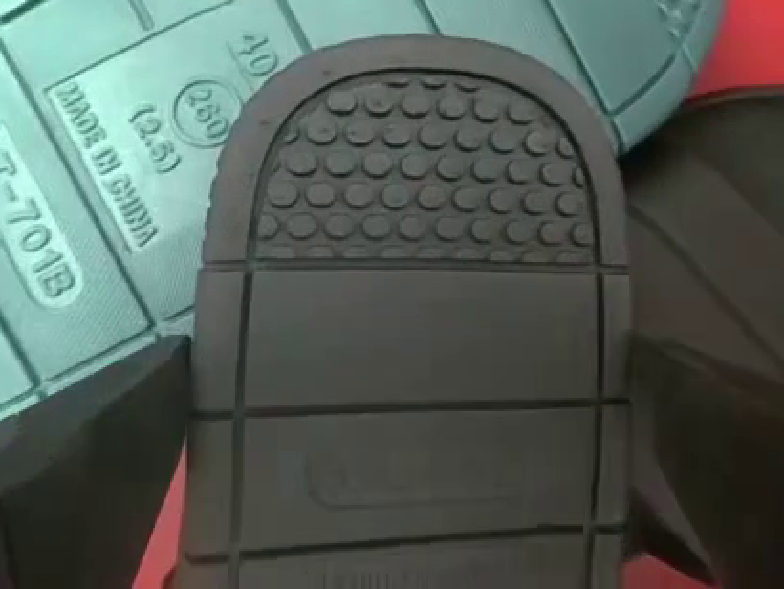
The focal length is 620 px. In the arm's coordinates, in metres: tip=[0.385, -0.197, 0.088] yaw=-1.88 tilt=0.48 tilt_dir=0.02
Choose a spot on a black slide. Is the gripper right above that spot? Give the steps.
Black slide: pixel (408, 341)
Where the gripper would land: (424, 354)
Gap right in the image ≈ -0.003 m
Gap up in the image ≈ 0.002 m
Image right, in the arm's axes = (cos(yaw), sin(yaw)) = (cos(-1.88), sin(-1.88)) = (-0.304, -0.953)
Image up, in the arm's axes = (-sin(yaw), cos(yaw)) = (0.953, -0.304)
Move = gap right · image right + gap up · image up = -0.003 · (-0.304, -0.953) + 0.002 · (0.953, -0.304) = (0.003, 0.002) m
Goal = tip + move = (0.385, -0.197) + (0.003, 0.002) = (0.388, -0.195) m
Length of the move = √(0.003² + 0.002²) = 0.004 m
Lined up (within 0.02 m)? 0.004 < 0.02, so yes
